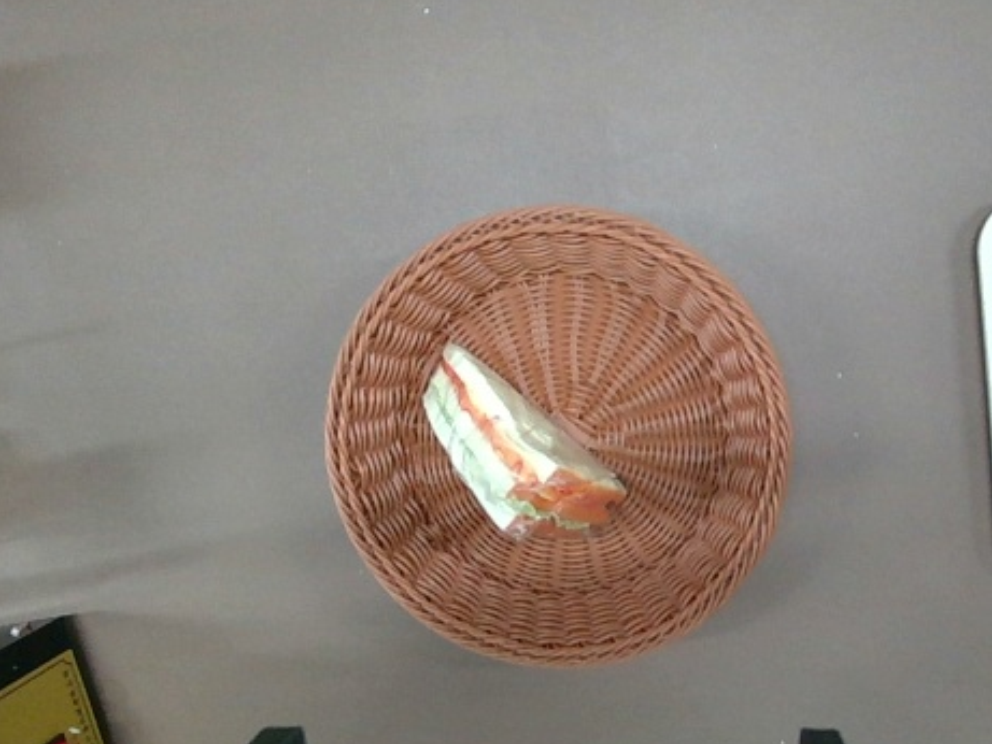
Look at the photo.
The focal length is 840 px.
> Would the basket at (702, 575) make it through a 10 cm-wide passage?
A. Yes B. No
B
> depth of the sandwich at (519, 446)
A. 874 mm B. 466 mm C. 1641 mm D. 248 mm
B
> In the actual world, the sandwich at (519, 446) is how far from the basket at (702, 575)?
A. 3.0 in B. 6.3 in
B
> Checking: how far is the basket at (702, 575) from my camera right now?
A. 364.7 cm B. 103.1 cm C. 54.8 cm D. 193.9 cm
C
